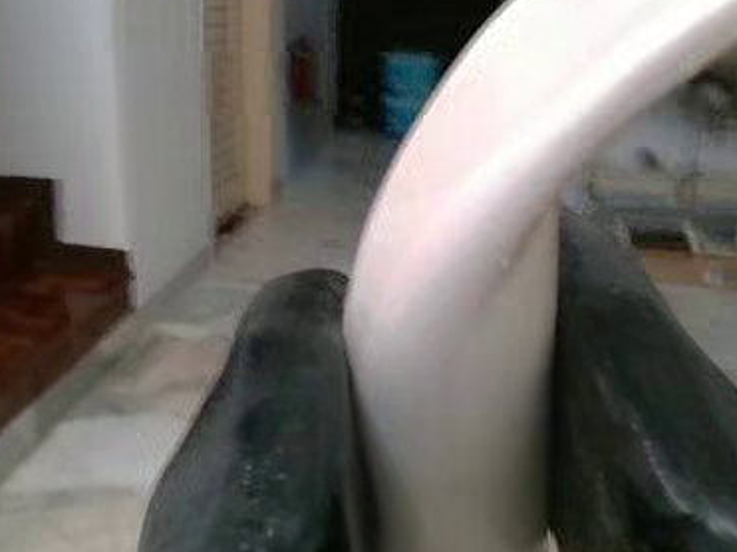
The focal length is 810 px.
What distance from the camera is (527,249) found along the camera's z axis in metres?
0.066

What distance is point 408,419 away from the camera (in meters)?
0.070

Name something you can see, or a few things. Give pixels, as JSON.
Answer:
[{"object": "dustpan handle", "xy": [587, 76]}]

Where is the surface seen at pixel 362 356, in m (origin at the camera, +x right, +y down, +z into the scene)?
(-0.001, 0.007, 0.071)

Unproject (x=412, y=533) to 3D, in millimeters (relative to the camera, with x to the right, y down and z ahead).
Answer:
(4, 24, 77)

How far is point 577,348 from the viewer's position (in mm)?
69

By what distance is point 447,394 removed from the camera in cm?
6.8

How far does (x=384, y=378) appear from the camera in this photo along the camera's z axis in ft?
0.226

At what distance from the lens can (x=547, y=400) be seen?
0.237 ft

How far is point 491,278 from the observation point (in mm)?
64

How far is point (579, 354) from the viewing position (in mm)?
69
